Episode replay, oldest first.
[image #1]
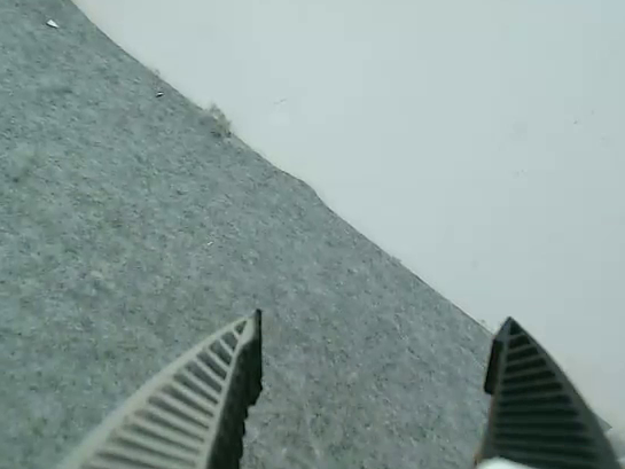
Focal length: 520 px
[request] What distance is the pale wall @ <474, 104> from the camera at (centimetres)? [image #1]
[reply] 41 cm.
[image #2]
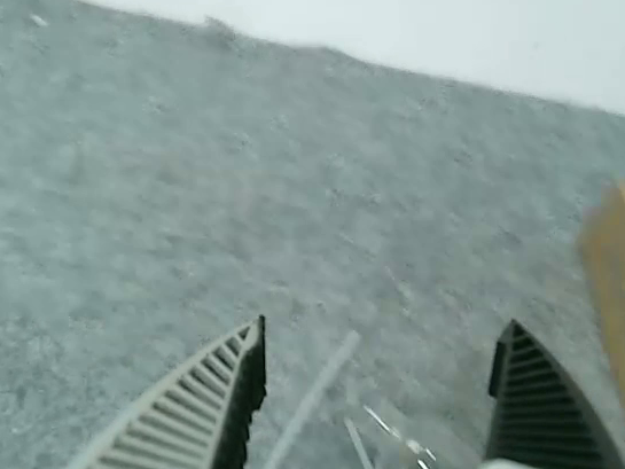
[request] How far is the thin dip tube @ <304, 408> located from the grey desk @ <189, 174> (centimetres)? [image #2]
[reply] 15 cm.
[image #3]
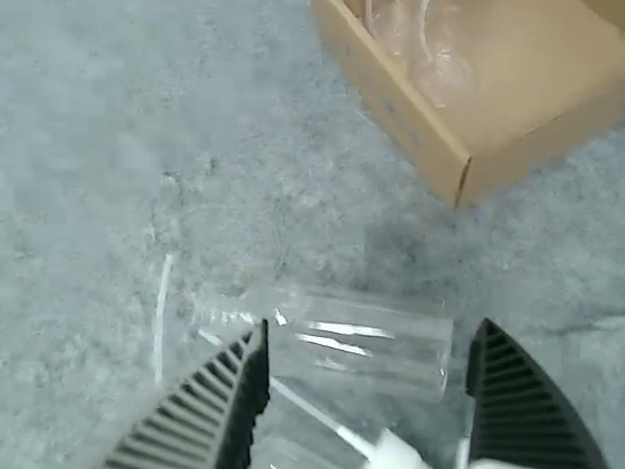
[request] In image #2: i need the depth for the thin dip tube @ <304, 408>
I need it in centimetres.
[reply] 22 cm.
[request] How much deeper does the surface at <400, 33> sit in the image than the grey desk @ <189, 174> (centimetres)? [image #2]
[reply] 12 cm.
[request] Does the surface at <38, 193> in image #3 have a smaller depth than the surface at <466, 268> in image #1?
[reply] Yes.
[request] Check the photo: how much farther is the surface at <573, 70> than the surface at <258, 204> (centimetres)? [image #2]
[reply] 14 cm.
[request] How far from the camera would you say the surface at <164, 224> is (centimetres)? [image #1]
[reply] 28 cm.
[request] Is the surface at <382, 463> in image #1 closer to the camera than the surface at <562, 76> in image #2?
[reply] Yes.
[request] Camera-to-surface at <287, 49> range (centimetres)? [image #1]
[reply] 45 cm.
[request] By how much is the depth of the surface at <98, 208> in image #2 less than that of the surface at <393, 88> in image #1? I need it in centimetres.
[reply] 15 cm.
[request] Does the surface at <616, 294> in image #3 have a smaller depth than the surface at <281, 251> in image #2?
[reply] Yes.
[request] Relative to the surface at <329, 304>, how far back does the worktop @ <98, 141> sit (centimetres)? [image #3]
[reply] 5 cm.
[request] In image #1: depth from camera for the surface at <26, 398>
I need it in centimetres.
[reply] 19 cm.
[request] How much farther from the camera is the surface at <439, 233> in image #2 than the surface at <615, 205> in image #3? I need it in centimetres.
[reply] 4 cm.
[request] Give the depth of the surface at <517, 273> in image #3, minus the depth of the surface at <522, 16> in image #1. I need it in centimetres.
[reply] -14 cm.
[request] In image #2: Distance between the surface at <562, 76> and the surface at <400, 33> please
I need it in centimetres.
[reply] 14 cm.
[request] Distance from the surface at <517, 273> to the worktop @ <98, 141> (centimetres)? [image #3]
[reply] 23 cm.
